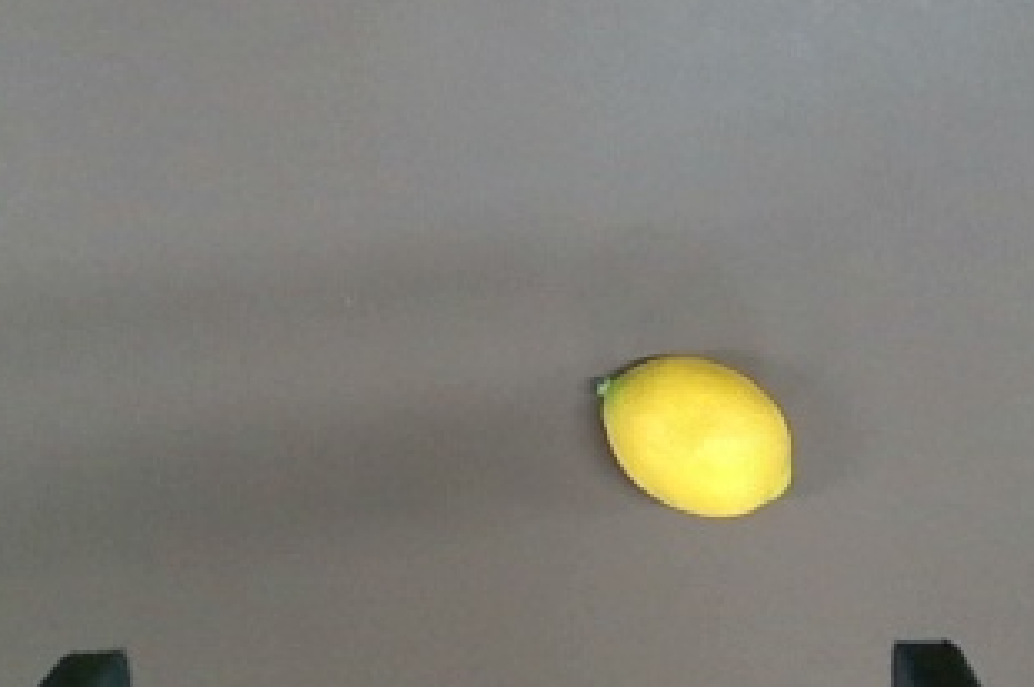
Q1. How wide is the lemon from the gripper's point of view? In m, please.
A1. 0.078 metres.

